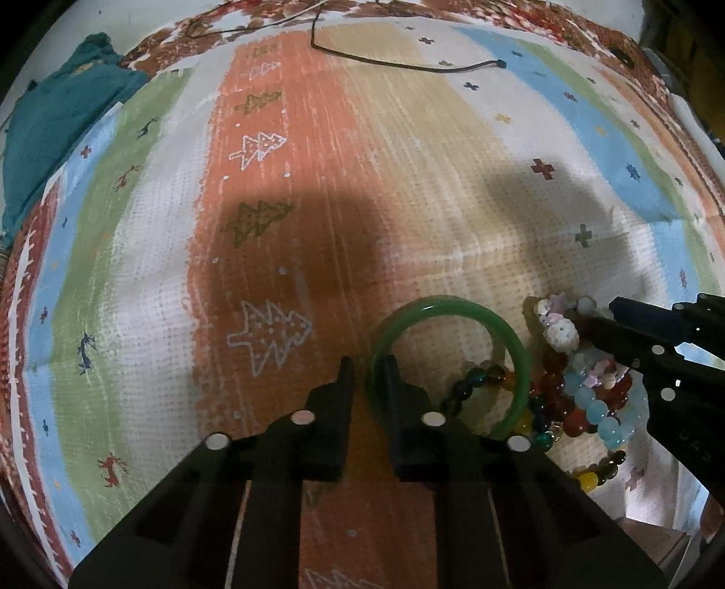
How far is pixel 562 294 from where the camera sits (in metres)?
0.126

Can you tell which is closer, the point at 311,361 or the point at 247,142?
the point at 311,361

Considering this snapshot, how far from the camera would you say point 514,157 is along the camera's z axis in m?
0.155

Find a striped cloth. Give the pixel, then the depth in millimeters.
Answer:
[408,190], 146 millimeters

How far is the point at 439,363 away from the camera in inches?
4.69

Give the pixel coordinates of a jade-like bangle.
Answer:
(494, 331)

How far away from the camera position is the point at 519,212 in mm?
141

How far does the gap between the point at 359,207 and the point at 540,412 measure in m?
0.137

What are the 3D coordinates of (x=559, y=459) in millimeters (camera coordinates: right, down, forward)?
(98, 82, 100)

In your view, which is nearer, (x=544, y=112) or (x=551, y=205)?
(x=551, y=205)

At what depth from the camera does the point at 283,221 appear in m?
0.139

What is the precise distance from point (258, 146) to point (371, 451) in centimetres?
19.4

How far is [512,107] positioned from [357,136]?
0.483 ft

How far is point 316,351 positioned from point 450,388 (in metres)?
0.062

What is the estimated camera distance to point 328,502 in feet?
0.315

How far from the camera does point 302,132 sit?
16.4 cm

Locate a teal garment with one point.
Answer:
[59, 123]

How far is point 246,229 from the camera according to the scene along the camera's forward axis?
138mm

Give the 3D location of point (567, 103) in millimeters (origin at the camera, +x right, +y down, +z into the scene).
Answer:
(220, -215, 189)

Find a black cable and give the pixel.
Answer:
(408,66)

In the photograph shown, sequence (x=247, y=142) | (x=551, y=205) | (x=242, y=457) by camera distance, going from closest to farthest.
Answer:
(x=242, y=457) → (x=551, y=205) → (x=247, y=142)
